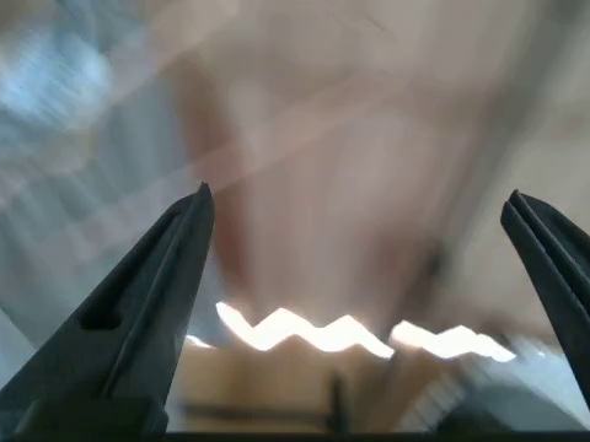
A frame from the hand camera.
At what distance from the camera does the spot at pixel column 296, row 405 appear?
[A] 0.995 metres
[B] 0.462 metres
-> [A]
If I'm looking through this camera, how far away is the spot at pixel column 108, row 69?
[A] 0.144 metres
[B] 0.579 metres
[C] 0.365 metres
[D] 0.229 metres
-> [B]
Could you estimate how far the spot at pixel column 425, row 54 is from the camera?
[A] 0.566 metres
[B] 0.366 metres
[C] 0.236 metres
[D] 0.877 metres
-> [A]
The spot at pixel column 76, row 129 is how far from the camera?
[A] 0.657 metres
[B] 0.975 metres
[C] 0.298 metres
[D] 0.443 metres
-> [A]
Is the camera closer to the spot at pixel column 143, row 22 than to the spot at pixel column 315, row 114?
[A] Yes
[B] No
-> [A]
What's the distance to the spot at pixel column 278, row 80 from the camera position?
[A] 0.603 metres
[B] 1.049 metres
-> [A]
